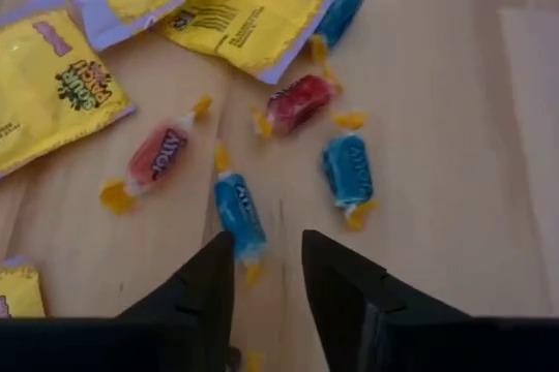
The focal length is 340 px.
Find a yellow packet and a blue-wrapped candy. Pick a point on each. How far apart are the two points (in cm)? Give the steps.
Yellow packet: at (18, 92), depth ≈ 14.5 cm
Blue-wrapped candy: at (347, 169), depth ≈ 13.5 cm
Difference across the image ≈ 14.4 cm
Depth difference = 14.5 - 13.5 = 1.0 cm
Straight-line distance = √(difference across the image² + depth difference²) = √(14.4² + 1.0²) = 14.4 cm
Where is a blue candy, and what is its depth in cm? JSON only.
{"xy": [332, 25], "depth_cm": 15.9}
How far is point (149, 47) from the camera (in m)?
0.166
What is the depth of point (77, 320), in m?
0.036
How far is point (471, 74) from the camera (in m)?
0.163
